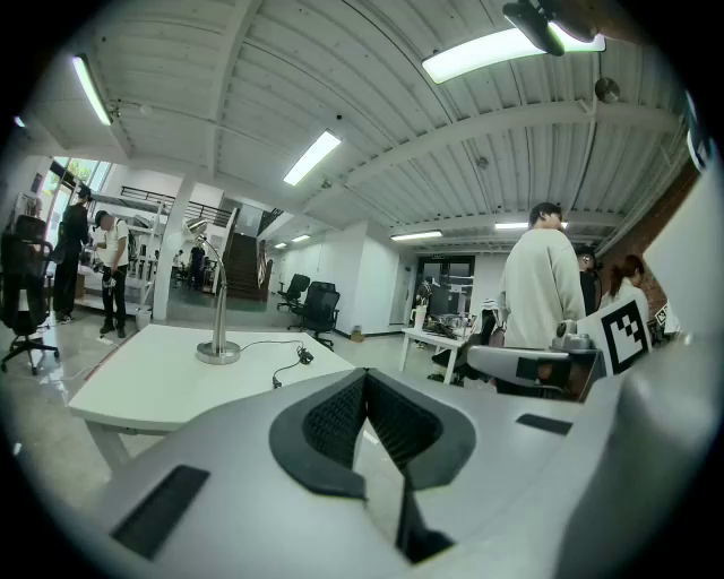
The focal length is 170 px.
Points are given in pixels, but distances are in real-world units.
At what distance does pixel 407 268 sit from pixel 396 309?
1299 mm

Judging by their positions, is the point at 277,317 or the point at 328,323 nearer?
the point at 328,323

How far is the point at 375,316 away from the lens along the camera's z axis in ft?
13.757

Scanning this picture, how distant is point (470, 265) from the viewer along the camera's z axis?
4.343 metres

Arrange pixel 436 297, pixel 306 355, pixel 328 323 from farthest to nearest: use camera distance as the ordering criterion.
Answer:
pixel 328 323
pixel 436 297
pixel 306 355

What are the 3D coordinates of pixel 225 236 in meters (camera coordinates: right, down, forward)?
(-4.281, -1.569, 4.399)

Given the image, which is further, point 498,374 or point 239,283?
point 239,283

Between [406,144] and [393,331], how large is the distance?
4.325 meters

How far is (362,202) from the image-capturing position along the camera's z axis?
3163 millimetres

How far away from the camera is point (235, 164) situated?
2162mm

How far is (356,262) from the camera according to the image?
3.888 meters

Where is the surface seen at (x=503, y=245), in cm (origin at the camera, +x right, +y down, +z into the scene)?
(351.2, -101.4, 344.9)

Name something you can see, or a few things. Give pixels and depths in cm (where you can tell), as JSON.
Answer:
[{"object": "thin black cable", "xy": [302, 356]}, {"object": "lamp", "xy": [218, 336], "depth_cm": 44.0}]

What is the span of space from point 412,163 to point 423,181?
1.492 ft

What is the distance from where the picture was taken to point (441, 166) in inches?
74.26

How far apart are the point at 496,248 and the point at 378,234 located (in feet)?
9.931

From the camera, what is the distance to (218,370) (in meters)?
0.380

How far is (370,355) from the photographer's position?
9.555ft
